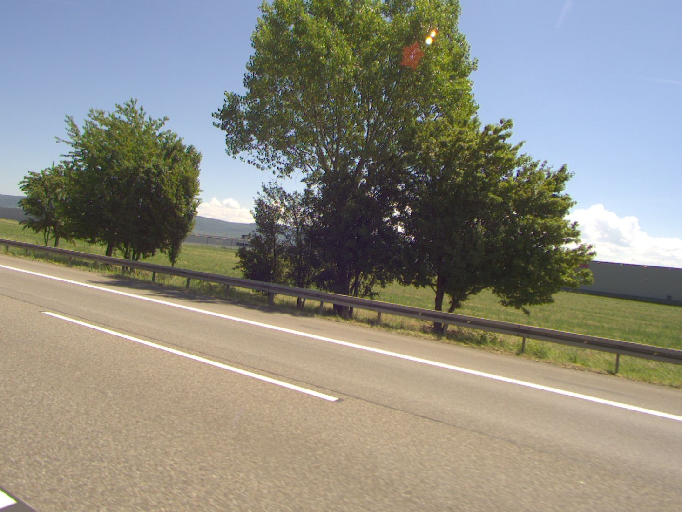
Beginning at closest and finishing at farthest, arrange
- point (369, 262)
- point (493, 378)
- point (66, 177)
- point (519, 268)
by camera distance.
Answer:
point (493, 378) < point (519, 268) < point (369, 262) < point (66, 177)

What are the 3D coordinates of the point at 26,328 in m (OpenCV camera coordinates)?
(-4.80, 1.06, 6.68)

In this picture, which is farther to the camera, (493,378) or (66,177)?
(66,177)

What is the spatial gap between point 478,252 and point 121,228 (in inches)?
776

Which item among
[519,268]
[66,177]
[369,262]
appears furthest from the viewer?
[66,177]

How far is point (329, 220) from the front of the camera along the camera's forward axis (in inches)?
741

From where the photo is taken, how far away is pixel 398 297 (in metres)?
45.8

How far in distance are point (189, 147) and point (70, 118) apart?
7227 millimetres

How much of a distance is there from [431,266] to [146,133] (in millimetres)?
19378

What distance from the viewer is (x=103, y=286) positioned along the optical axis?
561 inches

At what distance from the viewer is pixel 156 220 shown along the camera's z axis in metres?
25.2

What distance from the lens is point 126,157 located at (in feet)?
88.8

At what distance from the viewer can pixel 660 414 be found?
7.52m

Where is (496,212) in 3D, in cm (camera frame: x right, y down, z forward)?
(637, -172, 1941)

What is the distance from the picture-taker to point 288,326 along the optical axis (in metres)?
11.0

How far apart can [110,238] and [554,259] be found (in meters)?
23.0

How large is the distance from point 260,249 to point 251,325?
11493 millimetres

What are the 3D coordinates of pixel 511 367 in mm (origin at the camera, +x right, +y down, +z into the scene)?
(3447, 2194, 9610)

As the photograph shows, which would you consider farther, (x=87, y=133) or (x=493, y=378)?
(x=87, y=133)

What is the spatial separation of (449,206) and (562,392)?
9.66m

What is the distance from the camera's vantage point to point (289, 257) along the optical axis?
66.4 ft

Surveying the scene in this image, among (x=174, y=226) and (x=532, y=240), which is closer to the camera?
(x=532, y=240)

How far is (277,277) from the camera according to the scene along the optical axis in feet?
72.6
